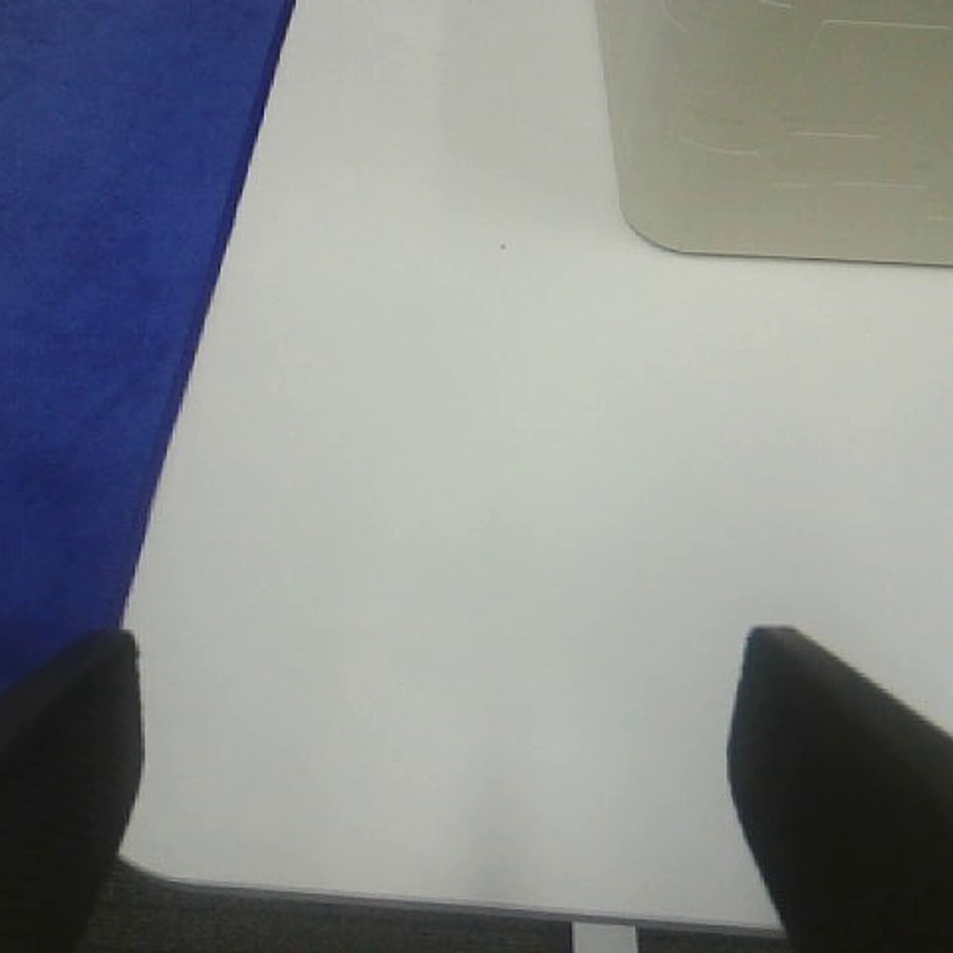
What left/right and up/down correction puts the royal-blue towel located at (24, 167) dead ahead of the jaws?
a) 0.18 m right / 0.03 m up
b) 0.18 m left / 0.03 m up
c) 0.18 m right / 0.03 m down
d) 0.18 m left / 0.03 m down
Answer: b
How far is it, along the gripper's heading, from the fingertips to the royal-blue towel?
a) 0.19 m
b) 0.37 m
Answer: b
